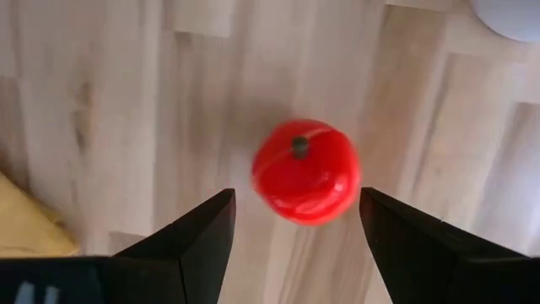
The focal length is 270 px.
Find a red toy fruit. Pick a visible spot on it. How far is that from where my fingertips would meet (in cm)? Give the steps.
Where the fingertips would meet: at (301, 199), depth ~ 10.9 cm
Red toy fruit: at (307, 171), depth ~ 13.0 cm
Forward = object depth - fingertip depth = 13.0 - 10.9 = 2.1 cm
Right of the fingertips ~ 0.5 cm
Down from the fingertips ~ -1.0 cm
Straight-line distance = sqrt(forward**2 + right**2 + down**2) = sqrt(2.1**2 + 0.5**2 + (-1.0)**2) = 2.4 cm
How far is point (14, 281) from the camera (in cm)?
3.6
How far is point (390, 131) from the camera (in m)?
0.176
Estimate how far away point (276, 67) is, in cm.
17.1
